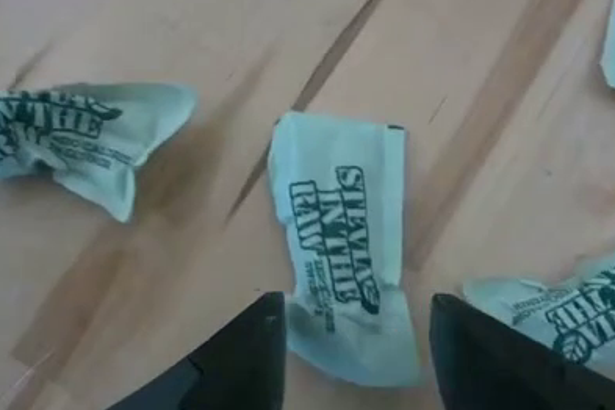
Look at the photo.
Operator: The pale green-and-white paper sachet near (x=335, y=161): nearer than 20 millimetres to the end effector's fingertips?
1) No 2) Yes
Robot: 1) No
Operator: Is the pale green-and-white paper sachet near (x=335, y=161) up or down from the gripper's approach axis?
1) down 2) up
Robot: 2) up
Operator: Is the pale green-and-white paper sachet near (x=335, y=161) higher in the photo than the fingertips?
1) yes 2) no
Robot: 1) yes
